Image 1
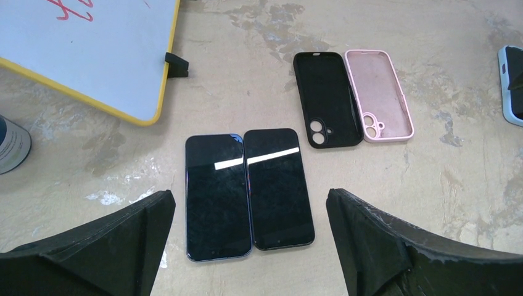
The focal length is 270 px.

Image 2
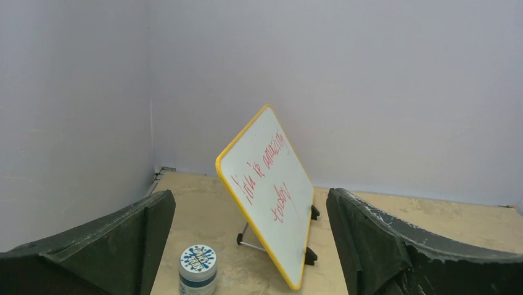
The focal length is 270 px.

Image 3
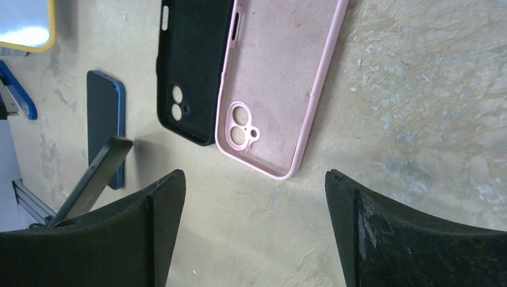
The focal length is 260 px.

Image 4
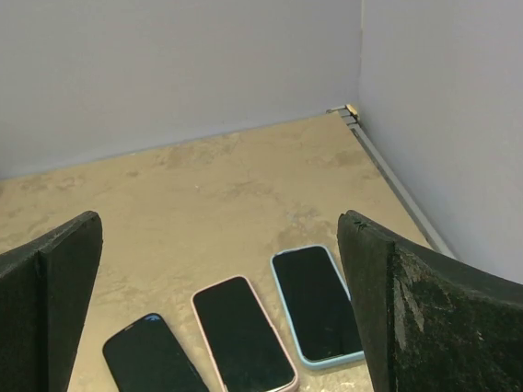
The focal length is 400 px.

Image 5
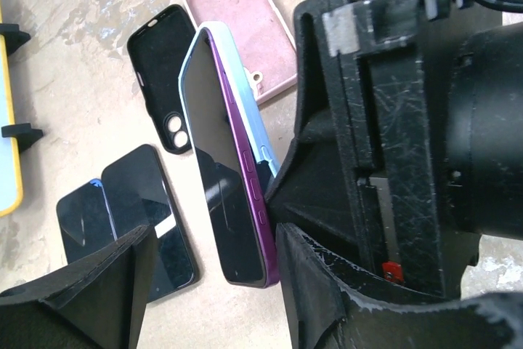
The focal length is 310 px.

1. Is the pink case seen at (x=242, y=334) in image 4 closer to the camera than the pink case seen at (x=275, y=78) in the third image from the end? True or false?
false
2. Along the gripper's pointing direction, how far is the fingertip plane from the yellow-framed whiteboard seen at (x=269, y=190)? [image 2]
about 0.201 m
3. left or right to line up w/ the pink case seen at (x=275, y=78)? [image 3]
right
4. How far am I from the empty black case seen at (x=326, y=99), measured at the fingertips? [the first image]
about 0.262 m
